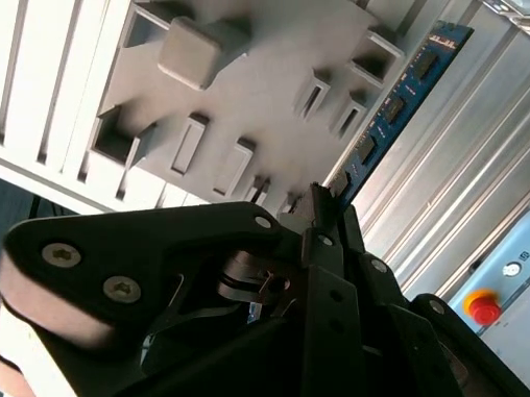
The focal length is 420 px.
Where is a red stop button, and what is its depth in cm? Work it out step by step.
Pixel: (483, 309)
Opposite edges: (477, 298), (491, 323)
Size in the image = sqrt((491 - 477)^2 + (323 - 298)^2) = 29 px
Real size: about 3.0 cm
Distance from the camera = focal length * real size / size in the image = 420 * 3.0 / 29 = 43.4 cm
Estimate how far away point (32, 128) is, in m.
0.386
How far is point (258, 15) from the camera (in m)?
0.327
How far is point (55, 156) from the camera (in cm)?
40.0
